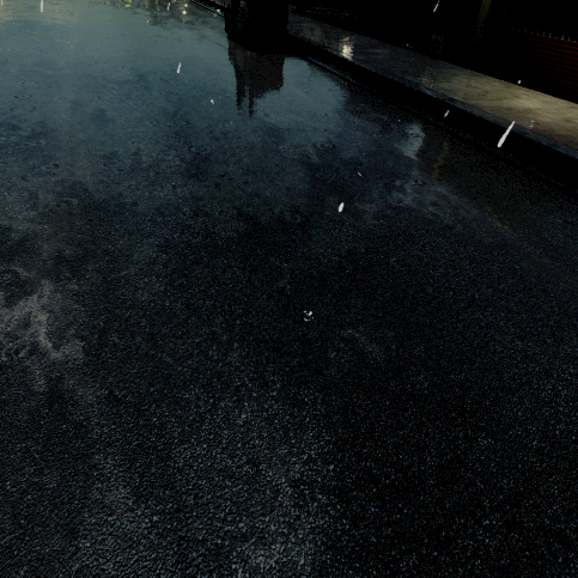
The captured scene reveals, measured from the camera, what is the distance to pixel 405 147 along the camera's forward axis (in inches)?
200

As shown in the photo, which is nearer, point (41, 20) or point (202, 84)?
point (202, 84)

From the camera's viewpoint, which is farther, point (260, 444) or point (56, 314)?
point (56, 314)

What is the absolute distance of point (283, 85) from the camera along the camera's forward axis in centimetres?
733

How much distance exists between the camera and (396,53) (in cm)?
982

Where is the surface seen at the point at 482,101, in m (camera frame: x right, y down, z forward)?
(3.41, -3.31, 6.34)

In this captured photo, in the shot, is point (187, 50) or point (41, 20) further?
point (41, 20)

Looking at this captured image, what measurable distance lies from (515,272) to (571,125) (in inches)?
170

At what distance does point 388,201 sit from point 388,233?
639 millimetres

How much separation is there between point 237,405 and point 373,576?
947 mm

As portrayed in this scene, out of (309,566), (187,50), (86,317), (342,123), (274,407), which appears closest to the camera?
(309,566)

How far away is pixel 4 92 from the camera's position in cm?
588

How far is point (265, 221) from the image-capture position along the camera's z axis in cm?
344

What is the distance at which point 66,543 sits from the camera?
1.58 metres

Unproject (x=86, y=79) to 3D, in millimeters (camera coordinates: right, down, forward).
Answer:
(-3460, -3626, 6739)

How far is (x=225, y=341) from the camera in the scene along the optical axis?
2.36 m

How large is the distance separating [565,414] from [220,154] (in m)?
4.11

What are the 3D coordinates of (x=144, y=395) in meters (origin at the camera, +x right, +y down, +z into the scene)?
(-0.74, 0.55, 2.07)

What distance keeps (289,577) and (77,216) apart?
3.10 meters

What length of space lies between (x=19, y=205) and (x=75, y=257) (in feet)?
3.43

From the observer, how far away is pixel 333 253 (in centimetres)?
311

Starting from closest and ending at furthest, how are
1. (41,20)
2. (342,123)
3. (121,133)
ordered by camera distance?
1. (121,133)
2. (342,123)
3. (41,20)

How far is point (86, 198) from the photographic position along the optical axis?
3.61 m
